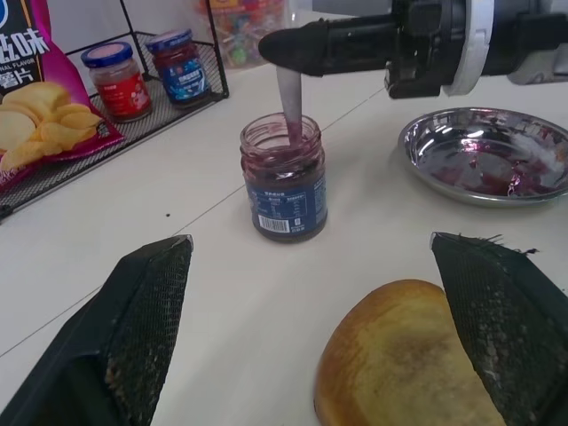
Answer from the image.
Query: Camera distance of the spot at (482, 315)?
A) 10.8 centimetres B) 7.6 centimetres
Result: B) 7.6 centimetres
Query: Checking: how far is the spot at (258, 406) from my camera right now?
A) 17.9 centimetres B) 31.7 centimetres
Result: A) 17.9 centimetres
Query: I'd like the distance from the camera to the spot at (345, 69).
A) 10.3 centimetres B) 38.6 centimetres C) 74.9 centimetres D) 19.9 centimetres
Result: D) 19.9 centimetres
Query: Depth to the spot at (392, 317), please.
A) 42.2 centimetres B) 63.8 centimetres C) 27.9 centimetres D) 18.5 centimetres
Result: D) 18.5 centimetres
